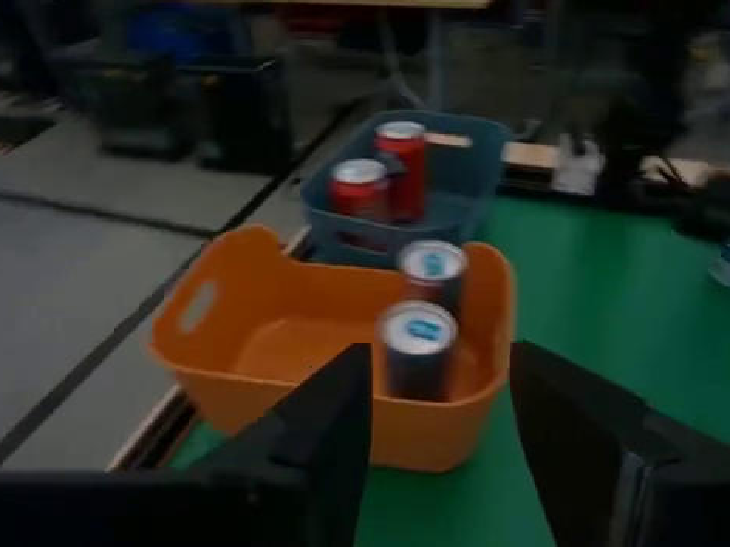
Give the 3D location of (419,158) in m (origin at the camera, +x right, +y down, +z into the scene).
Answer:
(0.069, -0.143, 0.621)

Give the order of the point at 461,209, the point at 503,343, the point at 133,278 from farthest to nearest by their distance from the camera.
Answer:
the point at 133,278 → the point at 461,209 → the point at 503,343

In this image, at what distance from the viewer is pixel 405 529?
368 mm

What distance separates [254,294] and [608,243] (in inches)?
17.08

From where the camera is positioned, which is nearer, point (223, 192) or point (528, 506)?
point (528, 506)

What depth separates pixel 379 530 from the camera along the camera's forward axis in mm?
369

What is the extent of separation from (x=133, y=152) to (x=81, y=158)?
31.3 centimetres

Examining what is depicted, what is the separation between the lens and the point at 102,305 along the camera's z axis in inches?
77.79

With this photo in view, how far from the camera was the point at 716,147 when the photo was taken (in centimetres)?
241.5

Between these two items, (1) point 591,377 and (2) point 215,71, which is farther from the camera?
(2) point 215,71

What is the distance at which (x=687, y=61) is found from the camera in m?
0.548

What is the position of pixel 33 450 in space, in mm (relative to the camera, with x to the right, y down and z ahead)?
(-975, 522, 1506)

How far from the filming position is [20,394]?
5.481 feet

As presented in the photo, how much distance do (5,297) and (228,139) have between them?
1.245 metres

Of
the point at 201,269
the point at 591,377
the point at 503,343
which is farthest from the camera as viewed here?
the point at 201,269

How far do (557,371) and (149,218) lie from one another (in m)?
2.587

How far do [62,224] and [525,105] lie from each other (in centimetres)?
251.5

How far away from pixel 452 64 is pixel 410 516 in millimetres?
3625

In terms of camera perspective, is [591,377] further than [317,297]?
No

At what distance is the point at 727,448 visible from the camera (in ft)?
0.195

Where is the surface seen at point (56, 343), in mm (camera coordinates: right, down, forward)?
(-1104, 253, 1838)

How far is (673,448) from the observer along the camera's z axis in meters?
0.059

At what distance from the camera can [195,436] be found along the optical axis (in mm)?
447
